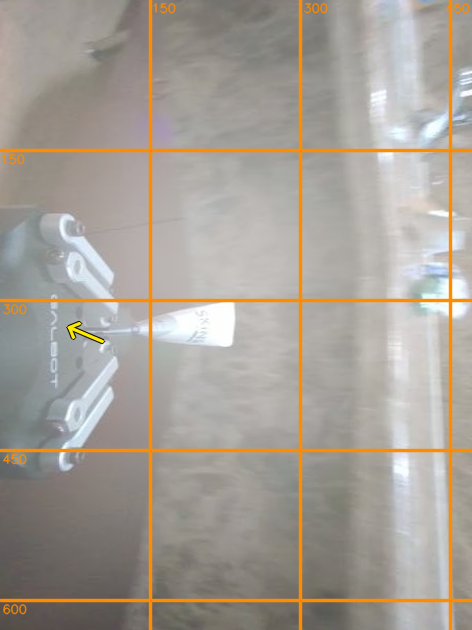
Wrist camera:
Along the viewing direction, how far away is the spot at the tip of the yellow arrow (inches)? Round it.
approximately 5 inches
